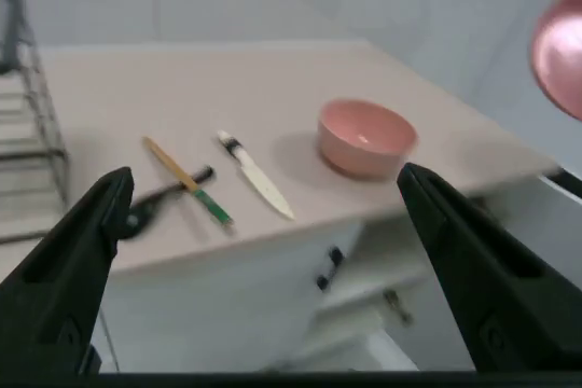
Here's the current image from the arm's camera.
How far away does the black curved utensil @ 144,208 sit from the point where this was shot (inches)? 15.9 inches
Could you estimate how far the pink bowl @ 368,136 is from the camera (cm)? 58.6 centimetres
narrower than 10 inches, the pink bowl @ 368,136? yep
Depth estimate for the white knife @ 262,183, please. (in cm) 48.8 centimetres
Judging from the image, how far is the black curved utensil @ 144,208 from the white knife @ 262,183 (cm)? 16.5 centimetres
